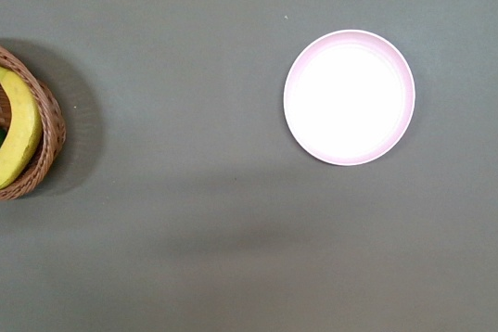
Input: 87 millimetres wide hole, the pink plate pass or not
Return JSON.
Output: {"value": false}
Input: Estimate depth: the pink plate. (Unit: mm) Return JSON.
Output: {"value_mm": 548}
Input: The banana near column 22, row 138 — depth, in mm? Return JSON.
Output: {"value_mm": 546}
